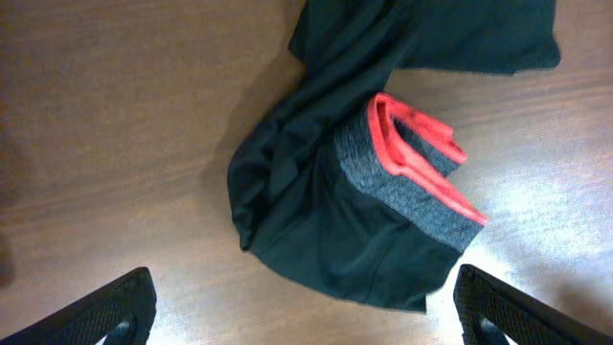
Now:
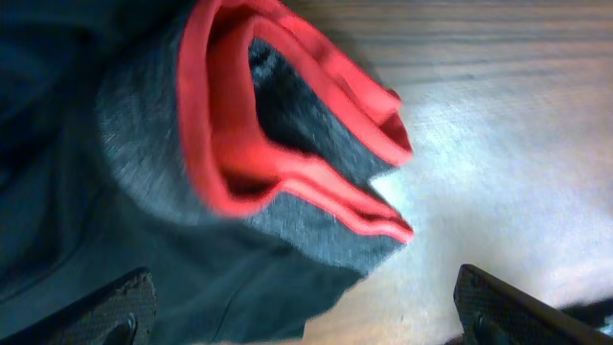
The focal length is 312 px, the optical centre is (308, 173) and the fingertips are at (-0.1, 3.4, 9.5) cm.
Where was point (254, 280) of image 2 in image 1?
[391, 255]
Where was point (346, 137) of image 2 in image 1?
[430, 147]
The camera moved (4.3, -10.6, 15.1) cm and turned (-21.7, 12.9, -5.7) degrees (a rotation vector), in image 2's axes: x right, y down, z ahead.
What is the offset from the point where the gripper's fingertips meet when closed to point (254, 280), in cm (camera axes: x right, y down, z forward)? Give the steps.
In image 1: (391, 255)
Lens distortion: small
With the camera's turn undone = (391, 255) rotated by (21.7, -12.9, 5.7) degrees = (315, 138)
Parallax in y = 138 − 280 = -142 px
Pixels from centre = 138 − 173 = -35 px
Depth = (focal length × move down − pixels from centre × move ahead) / parallax = (312 × (-10.6) − (-35) × 15.1) / (-142) = (-3307.2 − (-528.5)) / (-142) = -2778.7 / (-142) = 19.6 cm
Right of the camera = (x − centre x) × depth / focal length = (254 − 308) × 19.6 / 312 = -3.4 cm
Down from the camera = (y − centre y) × depth / focal length = (280 − 173) × 19.6 / 312 = 6.7 cm
Offset = (right, down, depth) − fingertips = (-3.4, 6.7, 19.6) − (-0.1, 3.4, 9.5) = (-3.3, 3.3, 10.1) cm
If I closed now, would that point be between the fingertips? no
